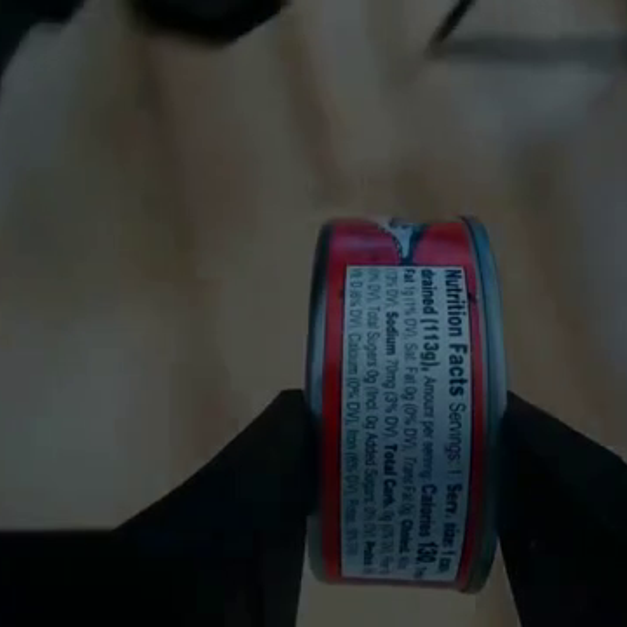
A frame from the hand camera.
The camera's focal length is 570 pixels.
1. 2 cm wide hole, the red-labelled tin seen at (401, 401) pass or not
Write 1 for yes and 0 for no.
0
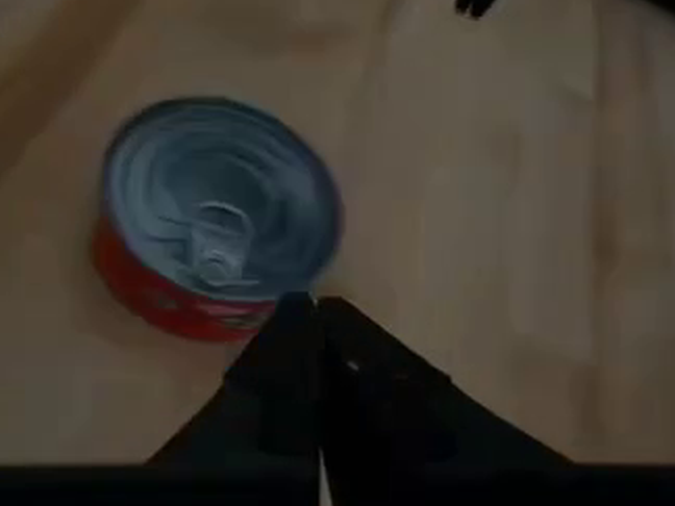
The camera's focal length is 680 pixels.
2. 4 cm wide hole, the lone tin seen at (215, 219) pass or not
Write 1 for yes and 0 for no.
0
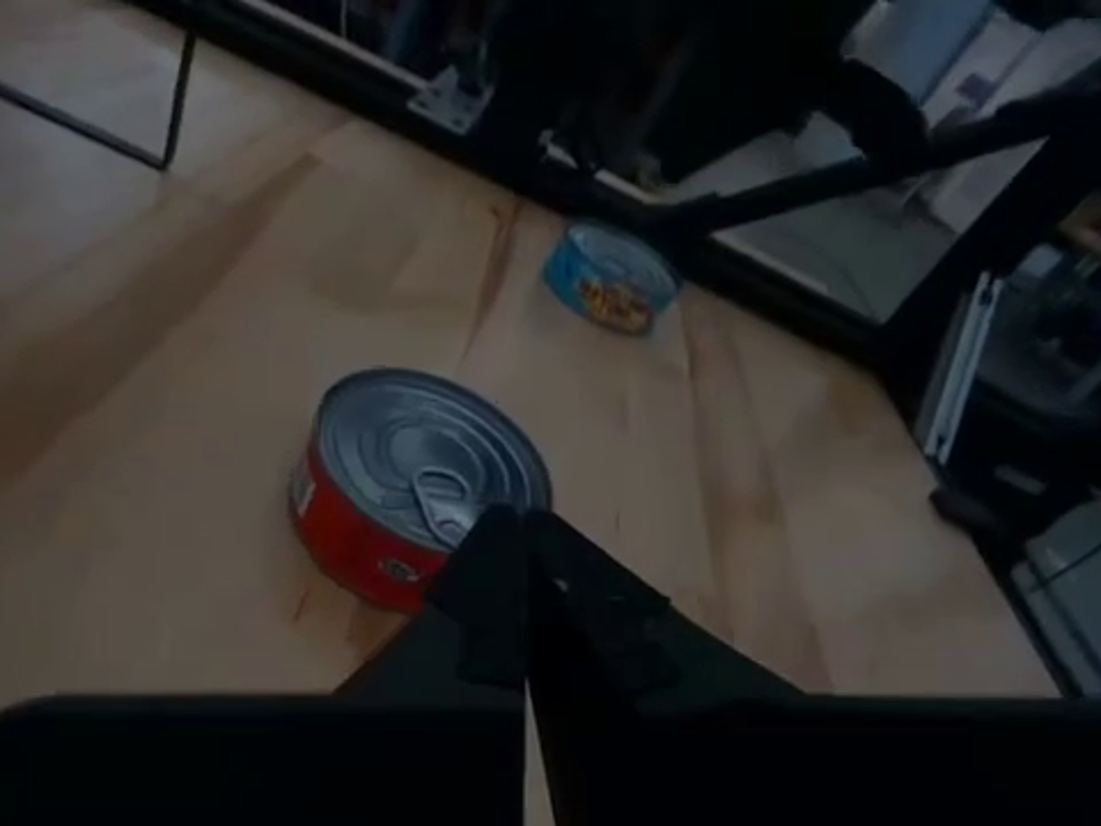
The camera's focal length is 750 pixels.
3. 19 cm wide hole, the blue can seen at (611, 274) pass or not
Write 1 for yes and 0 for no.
1
